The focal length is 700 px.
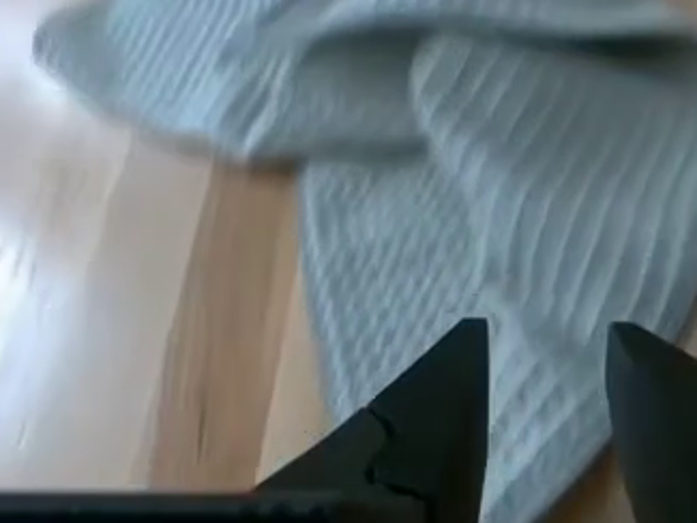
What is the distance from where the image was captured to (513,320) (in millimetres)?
204

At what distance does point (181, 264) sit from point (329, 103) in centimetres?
8.1

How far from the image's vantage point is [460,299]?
0.21 m

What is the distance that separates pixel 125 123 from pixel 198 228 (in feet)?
0.23

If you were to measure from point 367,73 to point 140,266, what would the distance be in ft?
0.36

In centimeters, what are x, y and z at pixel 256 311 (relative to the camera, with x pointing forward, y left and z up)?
(24.6, 3.0, -1.7)

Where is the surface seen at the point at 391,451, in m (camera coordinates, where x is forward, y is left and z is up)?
(0.066, -0.004, -0.018)

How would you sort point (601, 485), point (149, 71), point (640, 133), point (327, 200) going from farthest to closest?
point (149, 71)
point (327, 200)
point (640, 133)
point (601, 485)

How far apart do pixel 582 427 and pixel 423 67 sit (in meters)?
0.14

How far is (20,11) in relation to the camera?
0.38m

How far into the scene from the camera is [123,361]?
0.26 m

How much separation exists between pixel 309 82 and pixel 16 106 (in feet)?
0.49

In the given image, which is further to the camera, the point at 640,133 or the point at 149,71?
the point at 149,71

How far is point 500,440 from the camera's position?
0.19m

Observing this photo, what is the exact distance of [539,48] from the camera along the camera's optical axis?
24.3 cm

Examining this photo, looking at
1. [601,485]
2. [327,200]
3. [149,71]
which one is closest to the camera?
[601,485]

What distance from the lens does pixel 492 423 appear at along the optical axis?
0.630 ft

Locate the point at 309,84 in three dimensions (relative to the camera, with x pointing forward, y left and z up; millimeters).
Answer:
(279, 14, 69)

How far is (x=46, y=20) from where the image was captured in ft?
1.20

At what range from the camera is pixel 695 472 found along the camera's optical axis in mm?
65

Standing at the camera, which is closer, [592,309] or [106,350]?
[592,309]

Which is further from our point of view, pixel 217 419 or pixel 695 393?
pixel 217 419

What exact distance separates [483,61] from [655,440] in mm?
195
